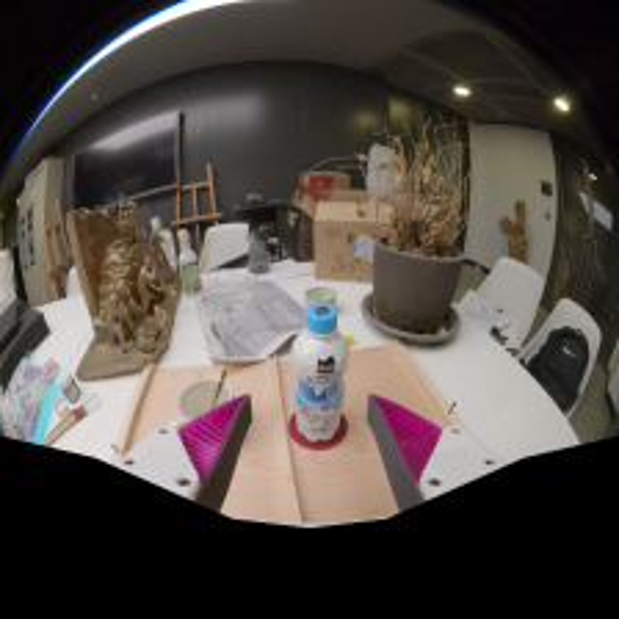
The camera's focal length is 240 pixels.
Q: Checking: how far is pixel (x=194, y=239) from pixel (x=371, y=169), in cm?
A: 185.8 centimeters
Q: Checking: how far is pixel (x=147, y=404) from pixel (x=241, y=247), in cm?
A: 138.8 centimeters
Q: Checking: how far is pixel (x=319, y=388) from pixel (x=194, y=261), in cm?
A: 65.2 centimeters
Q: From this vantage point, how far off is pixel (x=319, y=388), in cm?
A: 25.0 centimeters
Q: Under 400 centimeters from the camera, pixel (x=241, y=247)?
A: yes
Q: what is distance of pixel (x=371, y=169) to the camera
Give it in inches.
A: 77.2 inches
